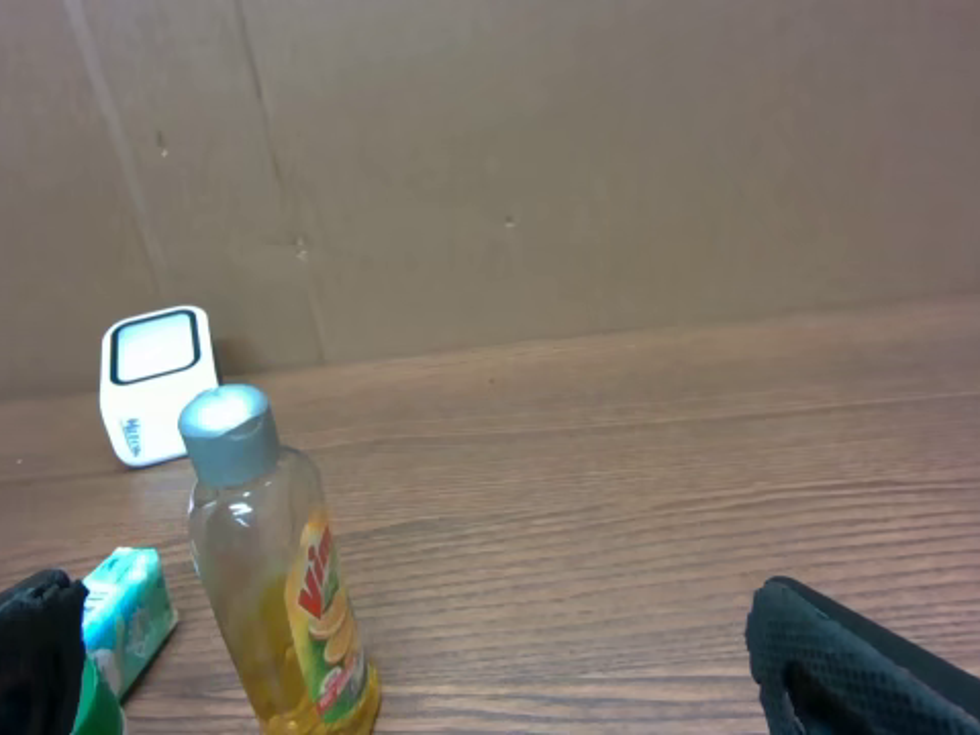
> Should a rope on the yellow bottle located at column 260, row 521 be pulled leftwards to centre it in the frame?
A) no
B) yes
A
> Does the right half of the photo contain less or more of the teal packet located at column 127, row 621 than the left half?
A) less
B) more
A
